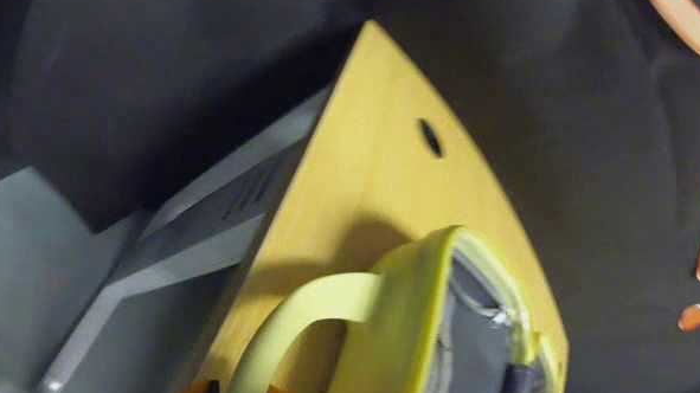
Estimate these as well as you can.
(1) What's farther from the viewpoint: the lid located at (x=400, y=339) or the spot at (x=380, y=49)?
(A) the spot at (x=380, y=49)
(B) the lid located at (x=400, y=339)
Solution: (A)
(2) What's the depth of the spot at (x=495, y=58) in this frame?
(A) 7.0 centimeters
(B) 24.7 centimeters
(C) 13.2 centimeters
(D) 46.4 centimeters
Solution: (D)
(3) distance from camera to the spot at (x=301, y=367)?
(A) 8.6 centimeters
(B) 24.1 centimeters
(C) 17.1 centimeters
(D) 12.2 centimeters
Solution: (C)
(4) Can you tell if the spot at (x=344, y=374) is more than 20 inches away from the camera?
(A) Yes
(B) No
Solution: (B)
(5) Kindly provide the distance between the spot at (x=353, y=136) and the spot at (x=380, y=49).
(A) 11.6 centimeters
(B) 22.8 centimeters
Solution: (B)
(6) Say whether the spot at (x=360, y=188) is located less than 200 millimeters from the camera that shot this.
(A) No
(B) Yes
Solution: (A)
